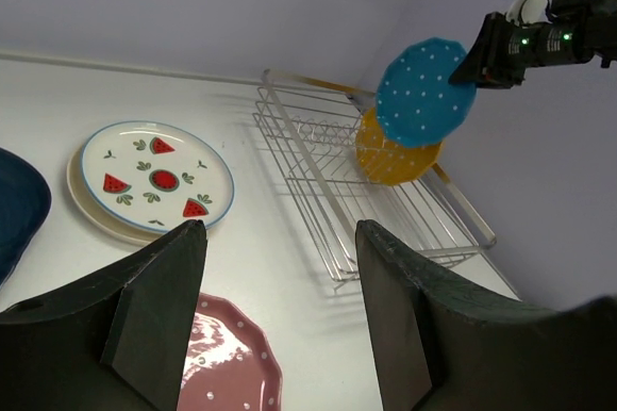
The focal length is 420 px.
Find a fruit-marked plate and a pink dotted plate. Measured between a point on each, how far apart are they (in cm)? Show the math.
Fruit-marked plate: at (149, 173), depth ~ 56.4 cm
Pink dotted plate: at (232, 372), depth ~ 43.2 cm
Difference in the image plane ~ 24.9 cm
Depth difference = 56.4 - 43.2 = 13.2 cm
Distance = sqrt(difference in the image plane**2 + depth difference**2) = sqrt(24.9**2 + 13.2**2) = 28.2 cm
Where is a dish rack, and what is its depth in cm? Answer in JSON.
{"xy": [307, 121], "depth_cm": 90.3}
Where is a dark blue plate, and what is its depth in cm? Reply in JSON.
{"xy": [0, 194], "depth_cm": 43.6}
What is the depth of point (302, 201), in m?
0.700
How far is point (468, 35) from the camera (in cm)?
89.7
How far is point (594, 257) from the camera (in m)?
0.746
